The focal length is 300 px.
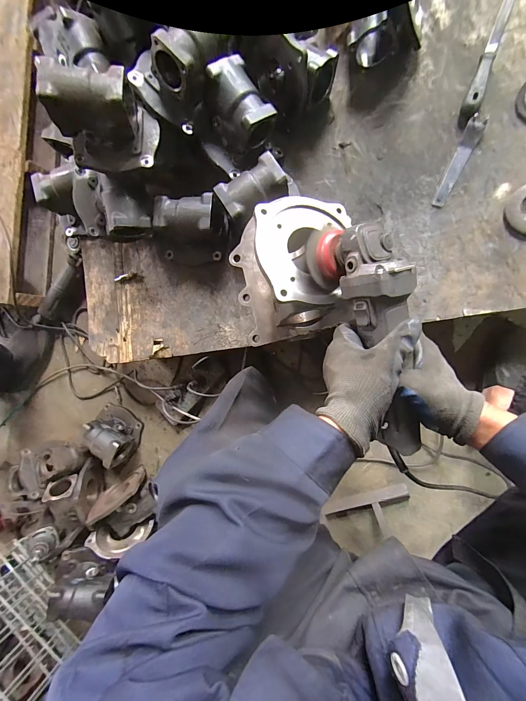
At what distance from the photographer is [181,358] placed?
833mm

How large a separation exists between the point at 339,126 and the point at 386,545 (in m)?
0.755

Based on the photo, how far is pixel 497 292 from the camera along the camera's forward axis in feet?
1.779

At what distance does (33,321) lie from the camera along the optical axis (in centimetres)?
88.1

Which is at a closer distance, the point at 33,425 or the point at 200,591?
the point at 200,591

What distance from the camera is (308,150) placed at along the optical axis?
63.4 centimetres

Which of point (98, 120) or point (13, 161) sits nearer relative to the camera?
point (98, 120)

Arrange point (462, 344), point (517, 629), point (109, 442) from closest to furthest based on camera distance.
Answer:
point (517, 629)
point (462, 344)
point (109, 442)

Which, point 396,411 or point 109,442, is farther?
point 109,442

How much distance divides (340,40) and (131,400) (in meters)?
1.001

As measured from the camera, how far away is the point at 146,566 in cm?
22.9

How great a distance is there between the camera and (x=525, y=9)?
0.555 metres

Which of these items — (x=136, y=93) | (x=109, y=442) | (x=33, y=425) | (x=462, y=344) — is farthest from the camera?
(x=33, y=425)

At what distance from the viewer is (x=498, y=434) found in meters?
0.296

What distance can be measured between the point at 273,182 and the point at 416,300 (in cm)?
35.1

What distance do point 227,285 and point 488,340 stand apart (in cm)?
61.9

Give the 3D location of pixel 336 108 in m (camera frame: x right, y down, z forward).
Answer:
(0.154, -0.508, 0.620)

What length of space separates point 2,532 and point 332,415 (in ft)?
4.356

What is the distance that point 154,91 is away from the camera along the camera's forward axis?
0.554m

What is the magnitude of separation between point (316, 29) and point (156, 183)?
0.461m

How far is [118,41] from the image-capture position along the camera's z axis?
0.570 meters

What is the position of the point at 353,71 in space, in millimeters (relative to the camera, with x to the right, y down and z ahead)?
(189, -580, 614)

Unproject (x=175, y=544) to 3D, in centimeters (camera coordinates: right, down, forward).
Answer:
(-7.0, 15.5, 23.7)
